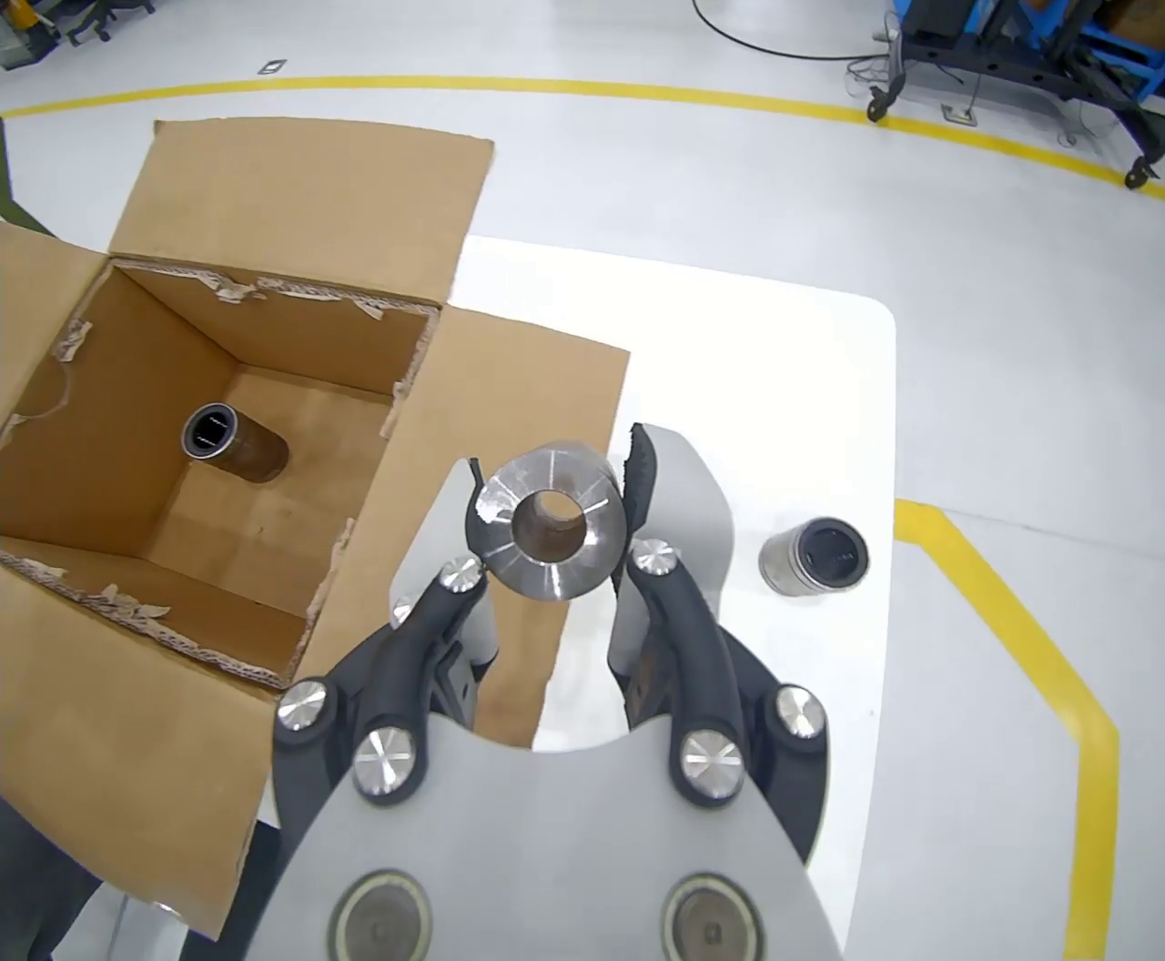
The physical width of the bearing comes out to 1.9 inches.
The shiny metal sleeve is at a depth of 4.2 inches.
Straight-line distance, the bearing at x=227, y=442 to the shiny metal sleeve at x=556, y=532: 14.2 inches.
